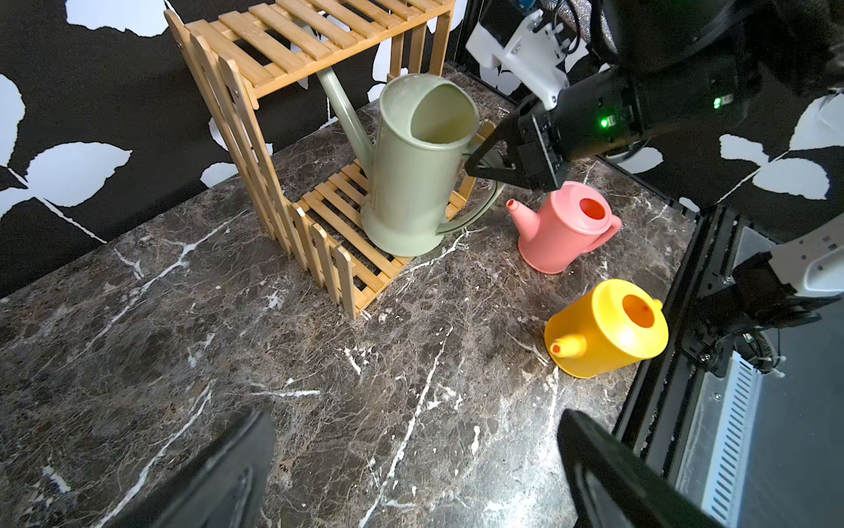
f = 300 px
[request] To push the pink can at <562, 233> away from the gripper, which side of it should your hand go on, right or left, as seen from the camera? Format: JSON
[reply] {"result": "left"}
[request] Would taping a card over the right half of the image leave the shelf rack at <255, 150> mostly uncovered? Format: JSON
[reply] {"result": "yes"}
[request] Would turning the camera left swing it toward or away from the yellow can at <602, 333>? Format: JSON
[reply] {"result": "away from"}
[request] Of the gripper's right or left sides in the wrist camera view, which one lacks the pink can at <562, 233>? Format: JSON
[reply] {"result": "left"}
